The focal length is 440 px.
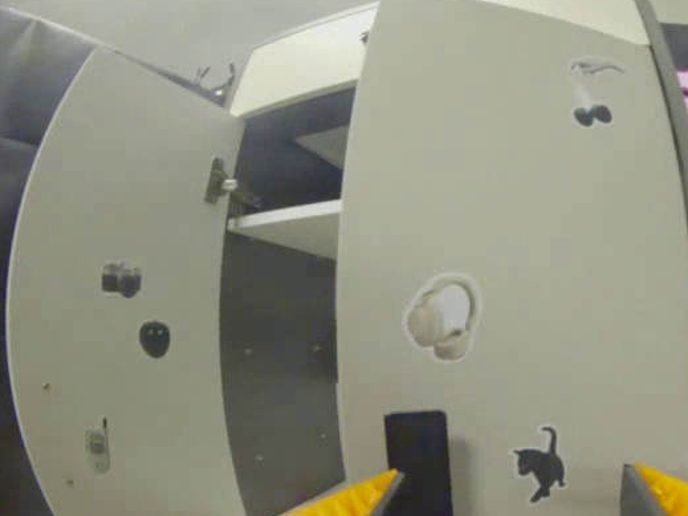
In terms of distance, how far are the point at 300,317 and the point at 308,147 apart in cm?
29.0

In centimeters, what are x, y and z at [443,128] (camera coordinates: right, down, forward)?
(5.1, -8.5, 22.8)

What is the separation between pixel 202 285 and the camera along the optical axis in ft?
1.511

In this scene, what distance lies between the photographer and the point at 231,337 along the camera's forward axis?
1.642 feet

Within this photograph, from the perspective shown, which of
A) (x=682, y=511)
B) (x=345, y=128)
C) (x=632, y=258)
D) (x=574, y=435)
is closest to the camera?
(x=682, y=511)

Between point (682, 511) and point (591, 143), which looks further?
point (591, 143)

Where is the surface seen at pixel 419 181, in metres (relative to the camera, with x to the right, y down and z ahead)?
(0.038, -0.047, 0.221)

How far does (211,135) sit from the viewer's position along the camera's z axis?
18.79 inches

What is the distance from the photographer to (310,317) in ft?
2.136

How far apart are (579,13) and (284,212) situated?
0.400m

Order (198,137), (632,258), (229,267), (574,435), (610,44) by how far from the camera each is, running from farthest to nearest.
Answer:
(229,267) → (198,137) → (610,44) → (632,258) → (574,435)

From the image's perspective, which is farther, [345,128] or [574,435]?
[345,128]

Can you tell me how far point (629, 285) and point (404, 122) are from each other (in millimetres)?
178

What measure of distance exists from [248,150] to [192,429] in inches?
14.79

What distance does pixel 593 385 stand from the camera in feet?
0.666

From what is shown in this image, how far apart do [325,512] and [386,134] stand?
0.660ft

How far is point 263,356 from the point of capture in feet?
1.798

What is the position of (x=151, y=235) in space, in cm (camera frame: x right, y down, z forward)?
(-20.0, -2.9, 40.2)

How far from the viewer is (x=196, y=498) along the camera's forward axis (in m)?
0.375

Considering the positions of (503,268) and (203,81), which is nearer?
(503,268)

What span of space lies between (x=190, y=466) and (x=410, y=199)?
381mm

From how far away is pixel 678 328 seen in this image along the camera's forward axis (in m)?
0.213

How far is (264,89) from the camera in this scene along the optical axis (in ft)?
1.684
